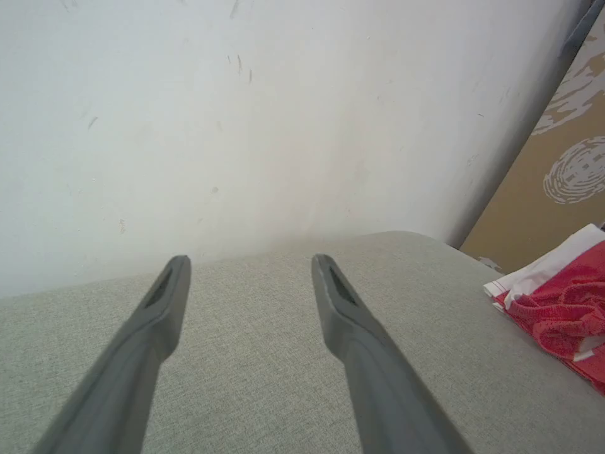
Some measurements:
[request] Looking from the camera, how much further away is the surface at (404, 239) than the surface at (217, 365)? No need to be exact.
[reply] 344 mm
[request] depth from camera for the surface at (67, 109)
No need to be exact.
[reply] 265 mm
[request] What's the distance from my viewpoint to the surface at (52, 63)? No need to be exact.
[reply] 241 mm
